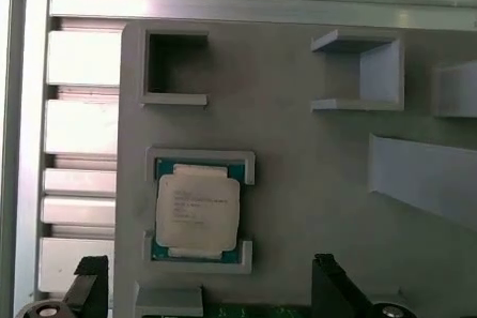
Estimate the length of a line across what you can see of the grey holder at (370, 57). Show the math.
Real span ≈ 3.7 cm
Edge pixels: (357, 30), (357, 109)
Span in pixels = 109 - 30 = 79 px
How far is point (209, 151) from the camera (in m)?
0.226
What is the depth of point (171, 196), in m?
0.222
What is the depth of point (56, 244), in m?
0.244
